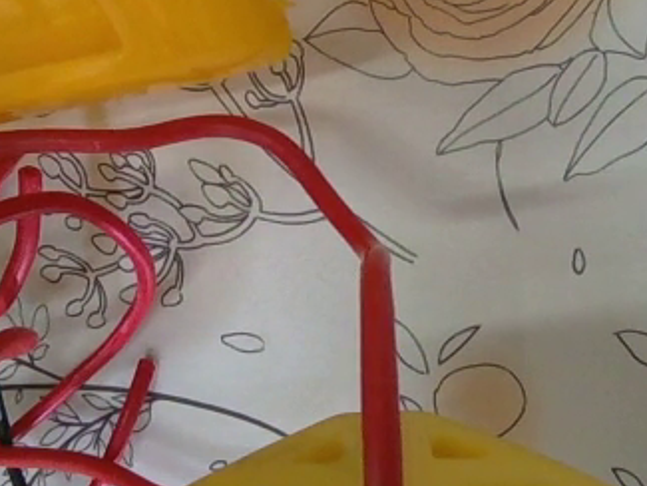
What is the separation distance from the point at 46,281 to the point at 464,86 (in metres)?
0.07

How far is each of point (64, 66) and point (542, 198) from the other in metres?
0.06

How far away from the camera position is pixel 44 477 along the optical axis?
133 millimetres

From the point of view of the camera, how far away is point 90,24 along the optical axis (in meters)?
0.08

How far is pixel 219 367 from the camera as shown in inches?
4.75

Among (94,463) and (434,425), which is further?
(94,463)

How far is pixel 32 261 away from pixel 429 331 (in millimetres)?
65

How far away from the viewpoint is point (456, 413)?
11.0cm

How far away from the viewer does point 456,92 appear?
104 millimetres

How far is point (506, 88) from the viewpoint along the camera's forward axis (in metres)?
0.10

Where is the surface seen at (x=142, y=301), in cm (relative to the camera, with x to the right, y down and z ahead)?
(-2.7, 0.9, 12.1)

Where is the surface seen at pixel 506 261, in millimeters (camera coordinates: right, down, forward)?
(25, 2, 105)

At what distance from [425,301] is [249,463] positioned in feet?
0.12

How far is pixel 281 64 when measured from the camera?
0.364 ft

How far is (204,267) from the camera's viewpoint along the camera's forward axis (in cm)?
11.9

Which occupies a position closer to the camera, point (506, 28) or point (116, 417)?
point (506, 28)

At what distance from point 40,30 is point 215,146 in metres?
0.04

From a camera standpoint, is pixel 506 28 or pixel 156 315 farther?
pixel 156 315

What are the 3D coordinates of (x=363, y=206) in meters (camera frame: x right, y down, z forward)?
(0.006, -0.005, 0.110)

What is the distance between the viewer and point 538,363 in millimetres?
105
